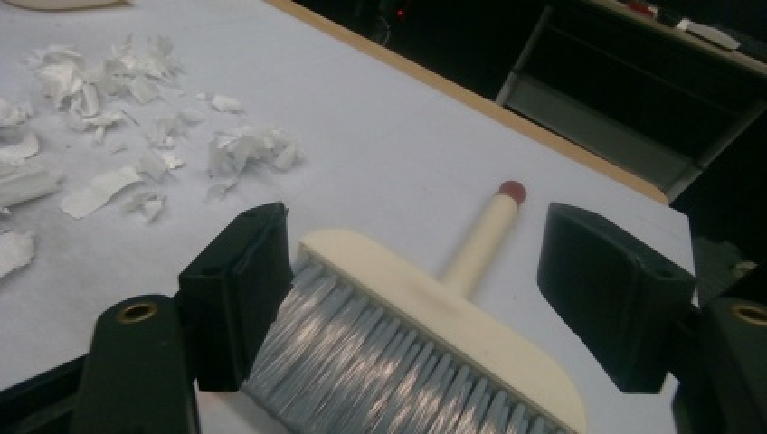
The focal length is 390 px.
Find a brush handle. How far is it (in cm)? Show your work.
Pixel: (474, 255)
Edges: (472, 229), (498, 245)
Size in the image = sqrt((498 - 472)^2 + (245 - 229)^2) = 31 px
True size: about 2.1 cm
Distance from the camera = focal length * true size / size in the image = 390 * 2.1 / 31 = 26.4 cm
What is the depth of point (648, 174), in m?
1.52
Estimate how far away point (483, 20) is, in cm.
159.9
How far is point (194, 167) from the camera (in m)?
0.26
